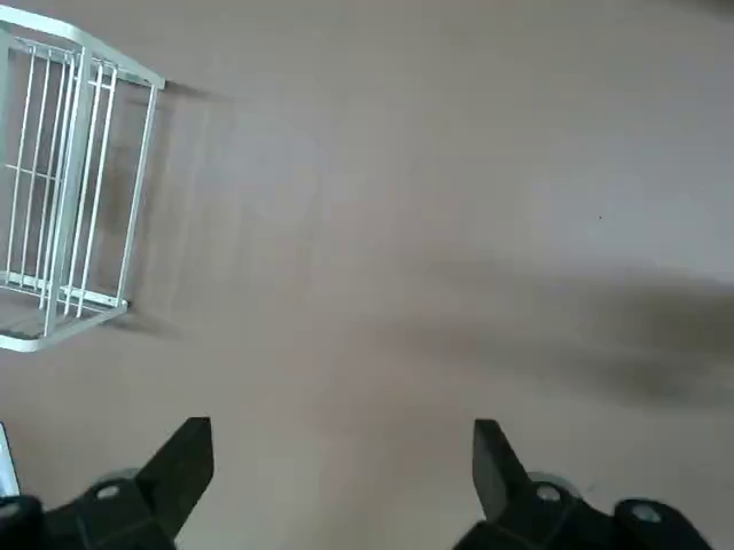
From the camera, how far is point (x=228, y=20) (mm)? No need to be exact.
551 millimetres from the camera.

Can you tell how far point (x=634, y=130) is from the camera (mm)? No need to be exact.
Maybe 564 millimetres.

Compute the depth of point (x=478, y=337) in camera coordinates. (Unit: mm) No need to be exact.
It's roughly 613 millimetres from the lens.

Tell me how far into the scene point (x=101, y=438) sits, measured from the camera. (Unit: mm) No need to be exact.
I'd say 647 millimetres.

